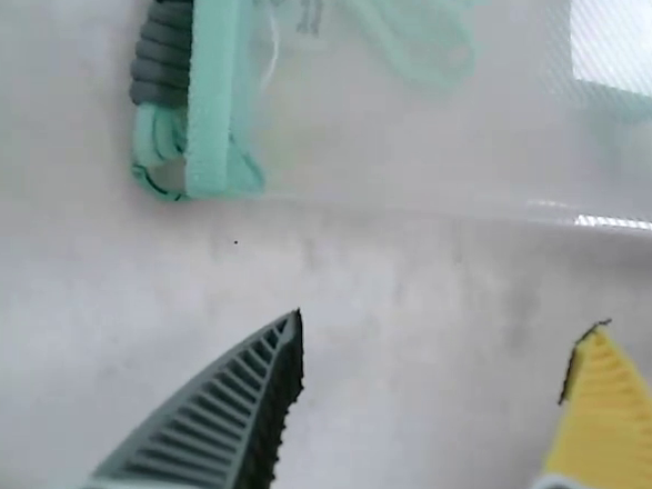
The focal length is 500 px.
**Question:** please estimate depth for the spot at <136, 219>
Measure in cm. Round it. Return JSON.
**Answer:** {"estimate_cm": 16}

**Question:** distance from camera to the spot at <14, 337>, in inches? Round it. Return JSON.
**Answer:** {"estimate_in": 6}

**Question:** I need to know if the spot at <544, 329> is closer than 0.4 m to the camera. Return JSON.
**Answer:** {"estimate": true}

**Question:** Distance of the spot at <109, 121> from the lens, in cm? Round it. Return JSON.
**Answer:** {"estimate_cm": 15}

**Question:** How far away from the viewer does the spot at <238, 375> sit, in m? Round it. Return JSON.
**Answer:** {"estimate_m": 0.10}

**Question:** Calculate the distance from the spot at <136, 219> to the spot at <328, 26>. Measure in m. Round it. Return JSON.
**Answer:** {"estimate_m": 0.08}

